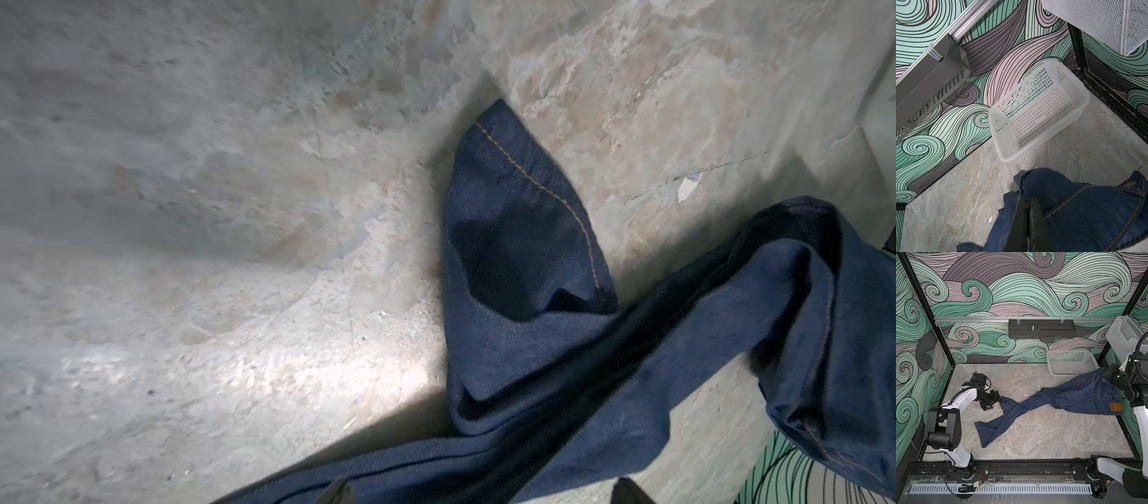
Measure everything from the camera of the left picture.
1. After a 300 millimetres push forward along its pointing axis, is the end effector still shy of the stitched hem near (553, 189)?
No
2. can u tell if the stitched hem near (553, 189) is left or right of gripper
From the hand's current position, the stitched hem near (553, 189) is to the right.
